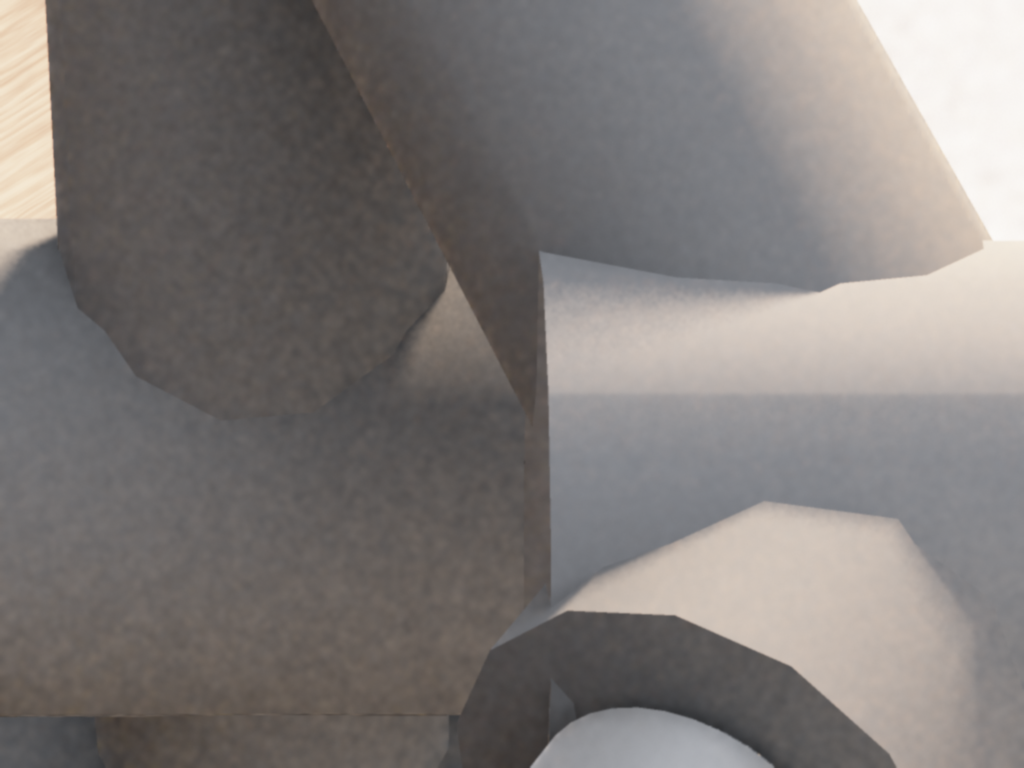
The estimated depth of the spot at <804, 551> from the camera is 47.7 centimeters.
The distance between the lens and the spot at <61, 726> is 75.6 centimeters.
A straight line from the spot at <804, 551> to the spot at <61, 726> would be 31.8 centimeters long.
